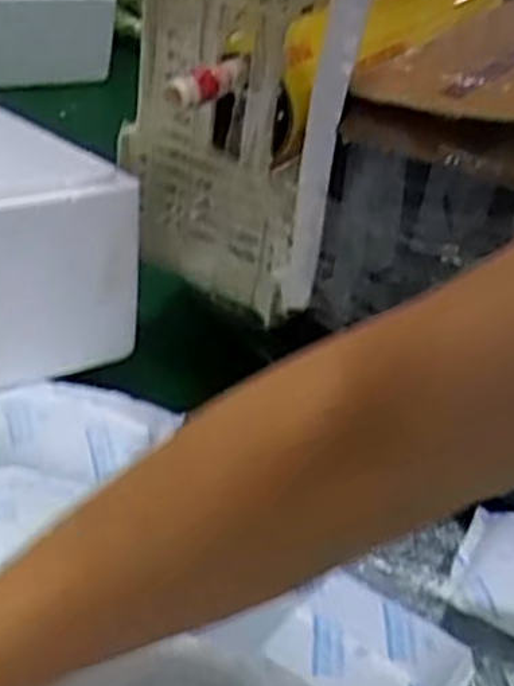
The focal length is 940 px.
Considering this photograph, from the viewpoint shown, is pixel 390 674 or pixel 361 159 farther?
pixel 361 159

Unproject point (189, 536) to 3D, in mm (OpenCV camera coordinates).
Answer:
(-23, 66, 324)

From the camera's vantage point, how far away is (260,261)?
2.373ft

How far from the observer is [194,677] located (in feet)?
1.330

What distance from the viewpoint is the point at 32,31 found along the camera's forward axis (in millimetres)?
1409

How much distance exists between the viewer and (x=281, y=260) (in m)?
0.691

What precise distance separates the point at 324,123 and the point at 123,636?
370 mm

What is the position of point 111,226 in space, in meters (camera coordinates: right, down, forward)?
(-0.107, -0.085, 0.682)

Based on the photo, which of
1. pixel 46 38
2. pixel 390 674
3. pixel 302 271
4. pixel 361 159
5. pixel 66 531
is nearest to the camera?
pixel 66 531

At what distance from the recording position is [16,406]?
25.99 inches

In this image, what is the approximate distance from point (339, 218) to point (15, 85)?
0.981m

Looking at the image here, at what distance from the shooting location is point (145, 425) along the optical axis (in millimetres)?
682

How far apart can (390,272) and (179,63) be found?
0.771ft

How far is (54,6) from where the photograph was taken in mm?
1398

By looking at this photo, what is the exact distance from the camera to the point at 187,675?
0.402m

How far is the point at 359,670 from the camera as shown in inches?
20.17

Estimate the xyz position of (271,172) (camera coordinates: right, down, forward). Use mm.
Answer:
(10, -121, 668)

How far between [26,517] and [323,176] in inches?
11.58

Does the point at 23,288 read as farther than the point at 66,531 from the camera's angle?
Yes

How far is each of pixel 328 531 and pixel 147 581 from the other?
0.065 metres

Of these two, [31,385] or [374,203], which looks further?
[31,385]

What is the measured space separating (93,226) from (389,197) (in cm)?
21.2

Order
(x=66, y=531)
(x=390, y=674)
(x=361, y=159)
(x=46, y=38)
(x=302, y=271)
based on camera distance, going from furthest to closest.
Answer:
1. (x=46, y=38)
2. (x=302, y=271)
3. (x=361, y=159)
4. (x=390, y=674)
5. (x=66, y=531)
